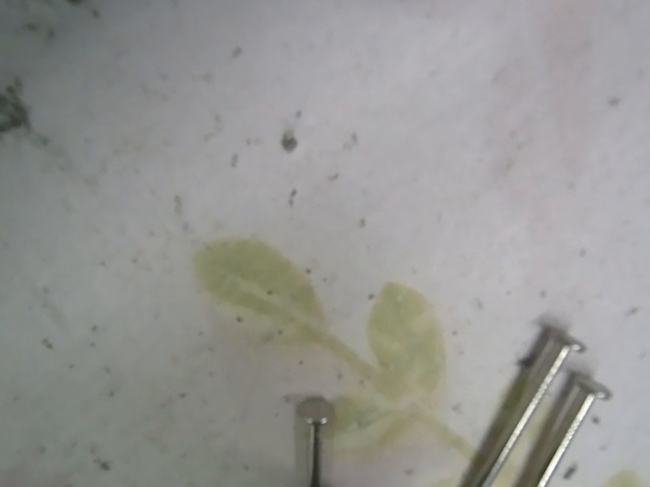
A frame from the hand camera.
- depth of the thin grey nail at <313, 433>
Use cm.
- 8.9 cm
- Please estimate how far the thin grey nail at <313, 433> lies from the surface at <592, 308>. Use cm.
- 6.0 cm
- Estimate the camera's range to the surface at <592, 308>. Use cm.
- 8.9 cm
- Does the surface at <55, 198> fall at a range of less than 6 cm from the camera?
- No
